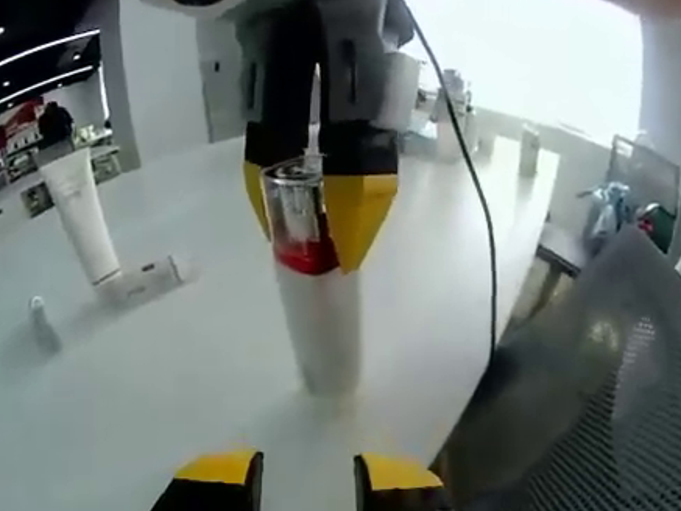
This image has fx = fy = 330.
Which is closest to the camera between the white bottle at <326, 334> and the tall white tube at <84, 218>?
the white bottle
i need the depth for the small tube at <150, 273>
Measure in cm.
34 centimetres
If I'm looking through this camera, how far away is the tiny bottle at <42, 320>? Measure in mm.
259 millimetres
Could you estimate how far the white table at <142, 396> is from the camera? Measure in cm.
22 centimetres
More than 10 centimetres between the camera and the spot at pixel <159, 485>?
yes
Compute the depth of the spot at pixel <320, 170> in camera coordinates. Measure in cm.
16 centimetres
